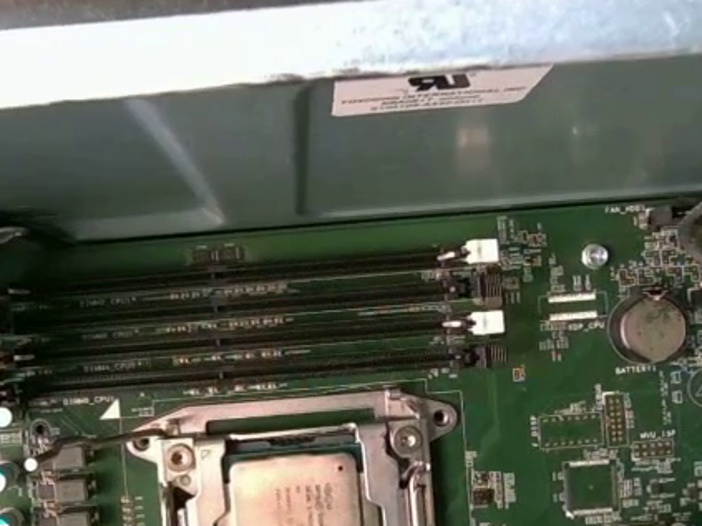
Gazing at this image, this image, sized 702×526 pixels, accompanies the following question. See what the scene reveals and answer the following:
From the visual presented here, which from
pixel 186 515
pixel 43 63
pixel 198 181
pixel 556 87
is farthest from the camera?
pixel 186 515

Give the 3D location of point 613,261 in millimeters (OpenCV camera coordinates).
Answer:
(82, 0, 213)

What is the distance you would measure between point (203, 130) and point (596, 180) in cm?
11.7

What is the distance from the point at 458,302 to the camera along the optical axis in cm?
20.4

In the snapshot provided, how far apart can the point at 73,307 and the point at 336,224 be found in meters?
0.09

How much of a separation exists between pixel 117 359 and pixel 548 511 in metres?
0.14

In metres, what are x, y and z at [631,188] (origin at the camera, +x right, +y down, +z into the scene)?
(0.081, -0.021, 0.198)

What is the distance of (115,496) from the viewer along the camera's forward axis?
19.5 centimetres

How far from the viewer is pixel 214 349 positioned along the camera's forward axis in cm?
20.0

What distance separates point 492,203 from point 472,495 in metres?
0.09

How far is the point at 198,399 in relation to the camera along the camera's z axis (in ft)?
0.65

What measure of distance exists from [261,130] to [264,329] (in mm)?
103

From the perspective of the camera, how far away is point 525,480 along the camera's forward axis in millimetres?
205

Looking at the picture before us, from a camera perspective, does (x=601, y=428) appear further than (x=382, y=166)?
Yes

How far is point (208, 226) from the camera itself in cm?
19.7

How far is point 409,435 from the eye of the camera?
197mm

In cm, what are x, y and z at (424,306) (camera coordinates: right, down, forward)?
(2.2, 1.4, 20.5)

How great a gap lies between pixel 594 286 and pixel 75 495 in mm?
174

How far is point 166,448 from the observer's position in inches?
7.60

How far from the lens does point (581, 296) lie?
211mm

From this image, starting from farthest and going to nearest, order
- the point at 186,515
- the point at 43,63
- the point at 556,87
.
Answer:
the point at 186,515
the point at 556,87
the point at 43,63

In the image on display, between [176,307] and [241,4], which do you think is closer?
[241,4]
